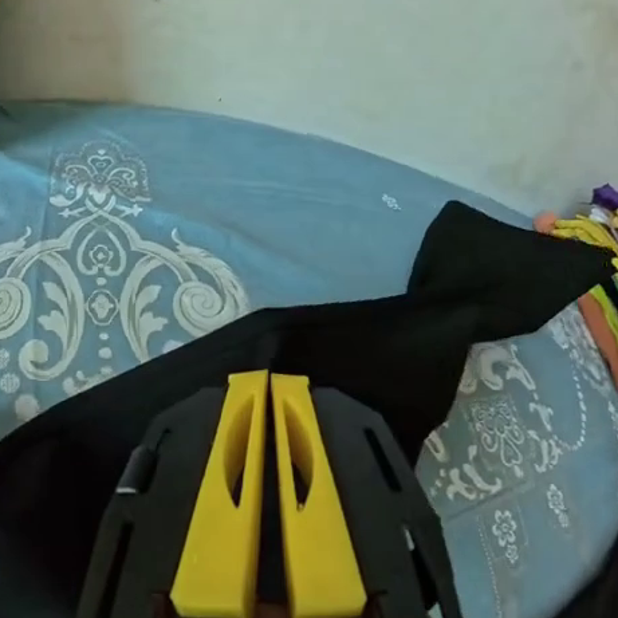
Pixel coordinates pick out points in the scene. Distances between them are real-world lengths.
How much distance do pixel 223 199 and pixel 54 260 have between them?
7.94 inches

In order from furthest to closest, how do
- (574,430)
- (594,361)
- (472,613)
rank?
(594,361)
(574,430)
(472,613)

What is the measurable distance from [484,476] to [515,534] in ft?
0.26

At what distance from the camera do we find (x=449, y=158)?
75.5cm

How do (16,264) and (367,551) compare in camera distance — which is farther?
(16,264)

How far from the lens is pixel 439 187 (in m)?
0.72

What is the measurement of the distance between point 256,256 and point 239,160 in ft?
0.58

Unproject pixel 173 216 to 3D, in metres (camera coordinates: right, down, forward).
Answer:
(-0.140, -0.102, 0.383)

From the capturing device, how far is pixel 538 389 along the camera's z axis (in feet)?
1.65

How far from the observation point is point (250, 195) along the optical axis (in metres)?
0.45

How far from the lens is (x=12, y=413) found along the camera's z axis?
0.21m

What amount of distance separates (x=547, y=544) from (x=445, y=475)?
0.622 ft

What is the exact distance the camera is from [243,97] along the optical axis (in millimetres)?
551

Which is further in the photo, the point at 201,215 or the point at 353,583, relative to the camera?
the point at 201,215

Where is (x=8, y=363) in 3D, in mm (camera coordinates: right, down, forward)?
(-227, 31, 227)

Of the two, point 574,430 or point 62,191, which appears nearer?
point 62,191

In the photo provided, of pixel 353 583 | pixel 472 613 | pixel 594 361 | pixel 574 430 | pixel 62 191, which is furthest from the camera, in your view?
pixel 594 361

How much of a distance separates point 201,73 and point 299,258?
34.0 centimetres

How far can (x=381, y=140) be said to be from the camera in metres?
0.68

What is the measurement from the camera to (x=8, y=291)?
260 mm

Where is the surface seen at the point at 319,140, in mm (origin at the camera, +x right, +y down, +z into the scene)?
(22, -285, 615)

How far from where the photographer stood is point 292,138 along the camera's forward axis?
58.3 cm

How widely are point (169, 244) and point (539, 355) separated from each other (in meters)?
0.57
